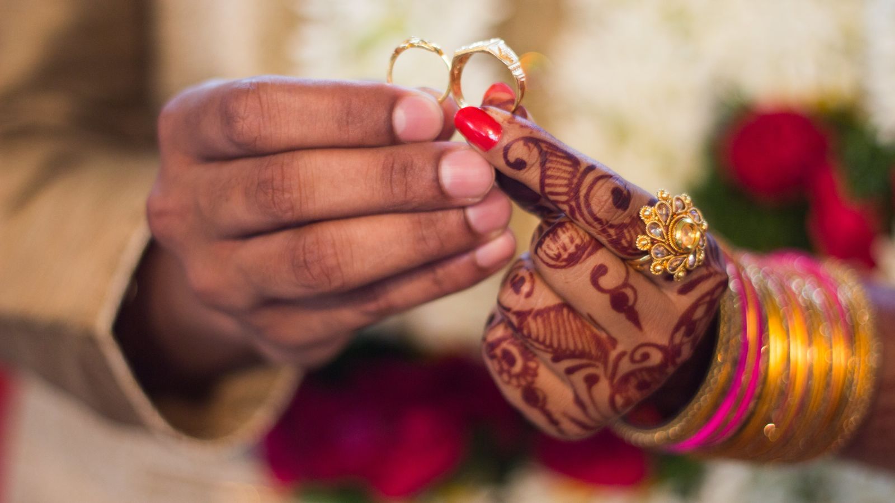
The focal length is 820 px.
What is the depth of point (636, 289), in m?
0.218
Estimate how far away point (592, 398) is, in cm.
23.0
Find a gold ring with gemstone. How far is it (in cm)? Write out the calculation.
Location: (671, 236)
Opposite edges: (667, 272), (677, 196)
Size in pixels = √((677 − 667)² + (272 − 196)²) = 77 px
Actual size ≈ 2.0 cm
Distance from the camera = focal length × actual size ÷ size in pixels = 820 × 2.0 ÷ 77 = 21.3 cm
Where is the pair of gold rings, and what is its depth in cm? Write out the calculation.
Location: (461, 62)
Opposite edges: (391, 56), (523, 71)
Size in pixels = √((523 − 391)² + (71 − 56)²) = 133 px
Actual size ≈ 3.6 cm
Distance from the camera = focal length × actual size ÷ size in pixels = 820 × 3.6 ÷ 133 = 22.2 cm
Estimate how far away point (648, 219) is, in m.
0.211
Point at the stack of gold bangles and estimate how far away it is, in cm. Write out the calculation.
Location: (780, 365)
Opposite edges: (705, 453), (855, 274)
Size in pixels = √((855 − 705)² + (453 − 274)²) = 234 px
Actual size ≈ 7.3 cm
Distance from the camera = focal length × actual size ÷ size in pixels = 820 × 7.3 ÷ 234 = 25.6 cm
